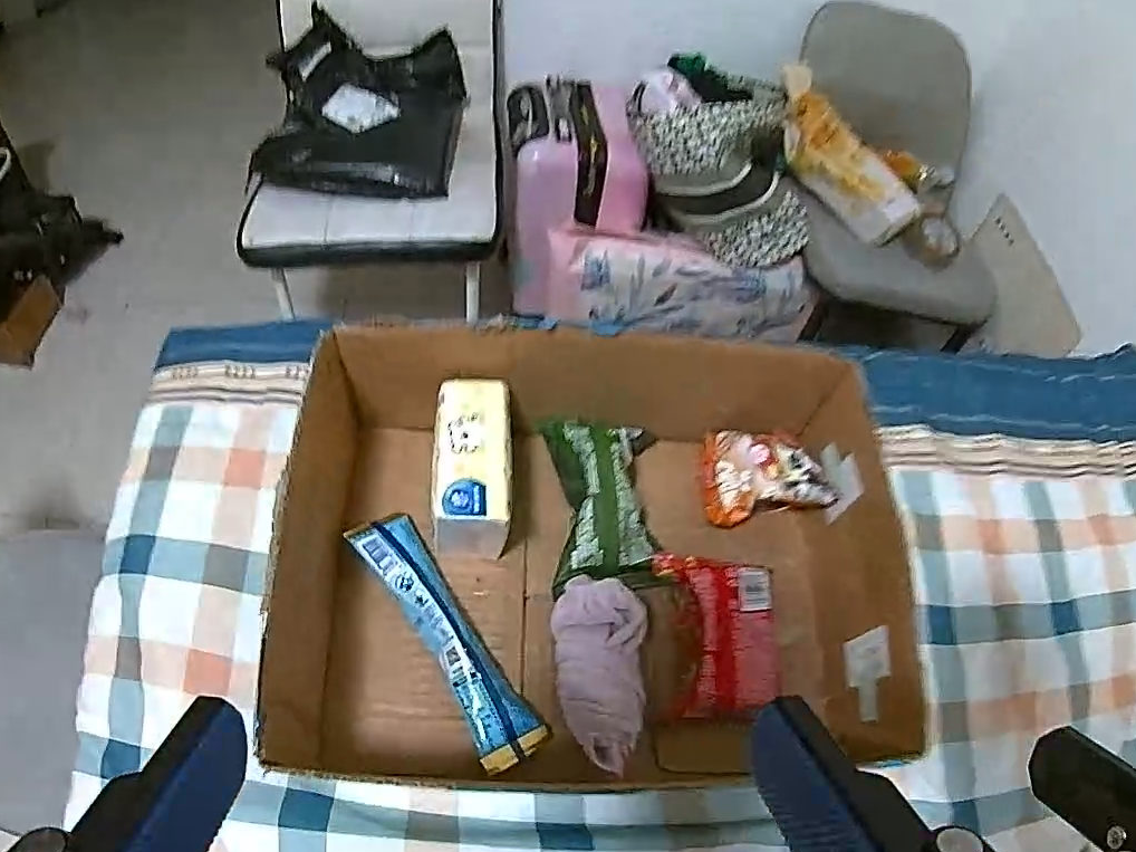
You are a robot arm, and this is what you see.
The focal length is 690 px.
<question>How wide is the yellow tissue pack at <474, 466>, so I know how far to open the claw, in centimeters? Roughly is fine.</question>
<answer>5 centimeters</answer>
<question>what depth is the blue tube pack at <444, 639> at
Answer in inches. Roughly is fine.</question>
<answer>15 inches</answer>
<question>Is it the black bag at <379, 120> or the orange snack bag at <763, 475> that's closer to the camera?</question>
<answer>the orange snack bag</answer>
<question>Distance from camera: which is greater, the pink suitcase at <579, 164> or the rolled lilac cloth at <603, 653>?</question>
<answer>the pink suitcase</answer>
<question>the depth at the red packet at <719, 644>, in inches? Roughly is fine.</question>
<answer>15 inches</answer>
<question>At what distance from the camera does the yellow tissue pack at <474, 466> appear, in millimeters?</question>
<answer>394 millimeters</answer>
